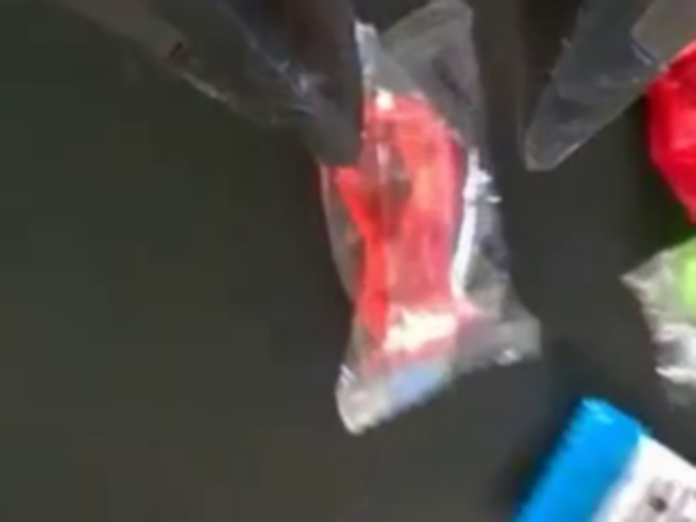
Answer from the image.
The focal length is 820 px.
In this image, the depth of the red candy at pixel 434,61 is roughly 15 cm.
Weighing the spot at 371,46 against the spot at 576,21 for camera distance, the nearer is the spot at 576,21.
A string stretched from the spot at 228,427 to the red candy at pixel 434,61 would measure 8 cm.
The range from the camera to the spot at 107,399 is 16 cm.
